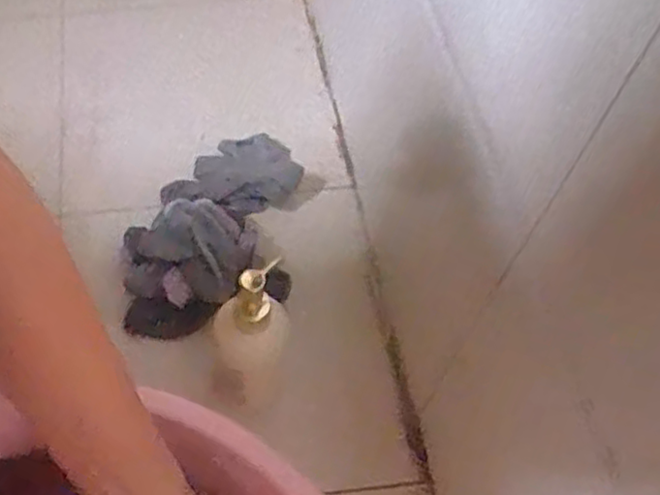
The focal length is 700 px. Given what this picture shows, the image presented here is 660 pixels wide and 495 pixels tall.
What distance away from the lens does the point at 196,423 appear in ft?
1.362

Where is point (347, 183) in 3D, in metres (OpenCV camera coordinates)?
(0.015, -0.065, 0.725)

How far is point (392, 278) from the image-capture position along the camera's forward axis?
2.260 ft

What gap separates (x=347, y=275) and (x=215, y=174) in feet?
0.547

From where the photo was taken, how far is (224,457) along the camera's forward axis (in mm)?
418

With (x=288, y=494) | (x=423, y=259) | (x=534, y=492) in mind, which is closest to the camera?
(x=534, y=492)

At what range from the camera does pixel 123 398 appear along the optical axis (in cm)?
35.0

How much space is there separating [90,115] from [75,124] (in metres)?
0.022

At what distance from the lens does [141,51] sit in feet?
2.694

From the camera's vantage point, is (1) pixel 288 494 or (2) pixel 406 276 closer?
(1) pixel 288 494

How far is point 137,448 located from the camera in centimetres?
35.3

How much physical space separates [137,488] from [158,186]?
1.339 feet

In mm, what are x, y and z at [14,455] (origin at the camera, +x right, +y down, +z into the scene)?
(-213, 141, 442)

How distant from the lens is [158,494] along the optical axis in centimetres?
35.7

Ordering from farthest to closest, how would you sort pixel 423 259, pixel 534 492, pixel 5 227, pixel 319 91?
pixel 319 91
pixel 423 259
pixel 534 492
pixel 5 227

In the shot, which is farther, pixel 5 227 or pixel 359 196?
pixel 359 196

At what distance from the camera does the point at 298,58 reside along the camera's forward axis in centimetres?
82.5

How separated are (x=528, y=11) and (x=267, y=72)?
0.286m

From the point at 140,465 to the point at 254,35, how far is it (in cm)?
60.7

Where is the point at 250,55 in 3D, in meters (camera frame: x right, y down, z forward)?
(-0.096, -0.226, 0.829)

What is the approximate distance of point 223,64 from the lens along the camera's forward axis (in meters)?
0.829

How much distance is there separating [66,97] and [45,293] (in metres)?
0.483
